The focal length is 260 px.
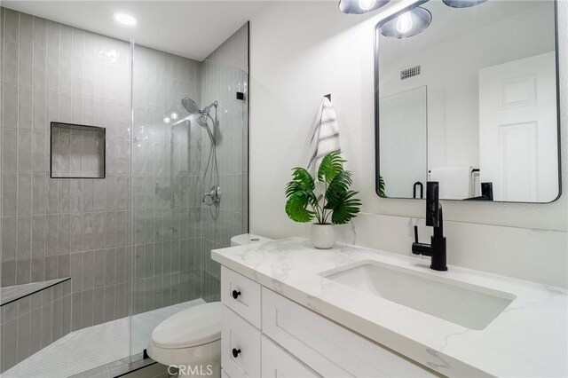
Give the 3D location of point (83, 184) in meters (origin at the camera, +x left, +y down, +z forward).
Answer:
(1.58, -0.04, 2.08)

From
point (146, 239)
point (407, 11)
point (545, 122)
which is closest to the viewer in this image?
point (545, 122)

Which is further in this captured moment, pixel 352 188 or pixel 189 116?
pixel 189 116

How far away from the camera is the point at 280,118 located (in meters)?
1.68

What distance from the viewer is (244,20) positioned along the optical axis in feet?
6.57

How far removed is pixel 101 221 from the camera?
2.15 metres

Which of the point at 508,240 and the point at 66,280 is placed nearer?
the point at 508,240

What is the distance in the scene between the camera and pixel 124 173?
224cm

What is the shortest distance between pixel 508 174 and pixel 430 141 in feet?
0.87

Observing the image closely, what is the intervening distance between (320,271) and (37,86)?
7.86 feet

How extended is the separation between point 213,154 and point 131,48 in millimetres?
866

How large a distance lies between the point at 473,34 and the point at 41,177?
2646 mm

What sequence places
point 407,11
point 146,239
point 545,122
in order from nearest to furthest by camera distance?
point 545,122
point 407,11
point 146,239

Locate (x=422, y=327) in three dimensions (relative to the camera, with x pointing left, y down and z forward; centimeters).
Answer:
(-27, 27, 51)

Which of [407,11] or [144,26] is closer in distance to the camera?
[407,11]

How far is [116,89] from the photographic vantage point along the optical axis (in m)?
2.22

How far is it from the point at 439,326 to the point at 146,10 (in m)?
2.39

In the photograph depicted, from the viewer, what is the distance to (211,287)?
203cm

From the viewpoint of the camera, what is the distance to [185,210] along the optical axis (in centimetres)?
192

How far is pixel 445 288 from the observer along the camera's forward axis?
2.60ft

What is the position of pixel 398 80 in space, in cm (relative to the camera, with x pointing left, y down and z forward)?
(-47, -45, 109)

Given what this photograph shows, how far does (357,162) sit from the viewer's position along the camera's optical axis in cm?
122

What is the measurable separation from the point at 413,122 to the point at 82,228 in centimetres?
240
